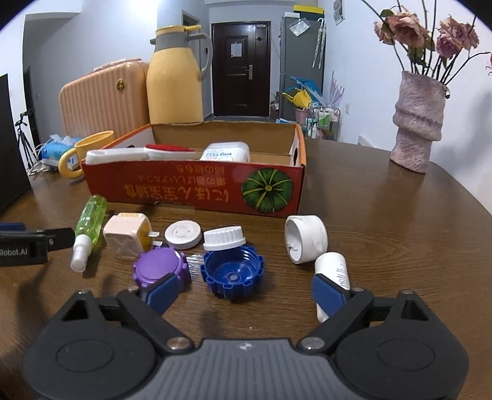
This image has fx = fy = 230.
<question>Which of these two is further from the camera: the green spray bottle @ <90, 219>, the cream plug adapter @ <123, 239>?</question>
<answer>The green spray bottle</answer>
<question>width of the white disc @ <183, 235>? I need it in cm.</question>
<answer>Around 3.9 cm</answer>
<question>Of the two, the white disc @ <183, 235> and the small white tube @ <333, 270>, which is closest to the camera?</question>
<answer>The small white tube</answer>
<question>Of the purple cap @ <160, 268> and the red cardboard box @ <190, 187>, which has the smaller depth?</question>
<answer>The purple cap</answer>
